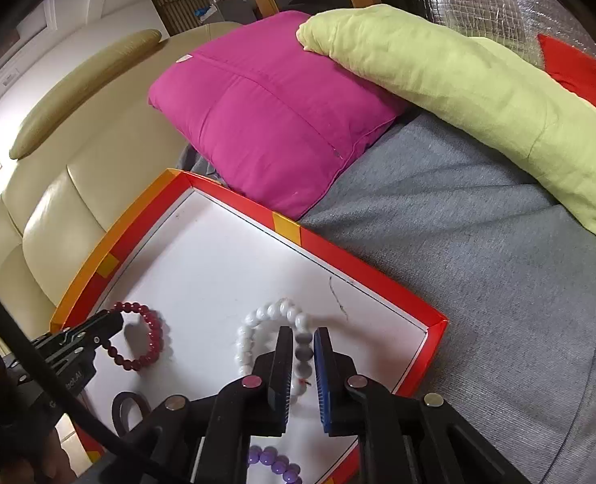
(1) Farther one, the surface at (253,116) or the grey blanket at (477,259)? Answer in a sentence.
Solution: Depth comparison of the surface at (253,116) and the grey blanket at (477,259): the farther is the surface at (253,116).
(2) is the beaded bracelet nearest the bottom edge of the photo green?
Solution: no, it's purple
(3) closer one? the green cushion at (477,93) / the surface at (202,124)
Answer in a sentence.
Solution: Comparing the green cushion at (477,93) and the surface at (202,124), the smaller distance from the camera belongs to the green cushion at (477,93).
(4) Tell me the distance from the viewpoint to the surface at (438,223). Answer in a sentence.
Solution: From where the picture was taken, the surface at (438,223) is about 7.5 inches away.
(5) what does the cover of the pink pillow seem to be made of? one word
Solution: fabric
(6) Can you tell how far the red-rimmed white tray at (359,263) is from the camera? Answer in a sentence.
Solution: Relative to the camera, the red-rimmed white tray at (359,263) sits at a depth of 5.8 inches.
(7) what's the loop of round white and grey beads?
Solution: it's a beaded bracelet.
